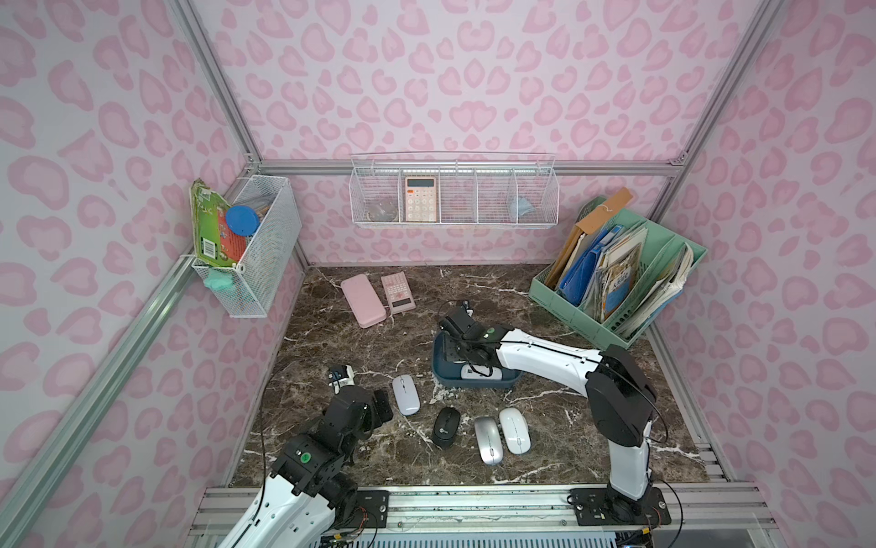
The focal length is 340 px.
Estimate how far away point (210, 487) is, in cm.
78.9
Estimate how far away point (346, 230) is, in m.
1.158
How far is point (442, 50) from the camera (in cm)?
78.2
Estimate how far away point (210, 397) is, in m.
0.804
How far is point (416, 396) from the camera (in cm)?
90.4
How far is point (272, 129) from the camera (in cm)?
89.9
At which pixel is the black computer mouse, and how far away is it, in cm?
(448, 418), 85.7 cm
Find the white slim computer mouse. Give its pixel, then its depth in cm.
(409, 402), 89.7 cm
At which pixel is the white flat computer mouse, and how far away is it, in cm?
(516, 431), 82.9 cm
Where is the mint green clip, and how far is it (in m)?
(217, 279), 0.642 m
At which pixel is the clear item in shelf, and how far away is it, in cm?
(384, 211), 94.9 cm
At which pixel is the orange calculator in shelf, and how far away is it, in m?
(420, 192), 0.950 m
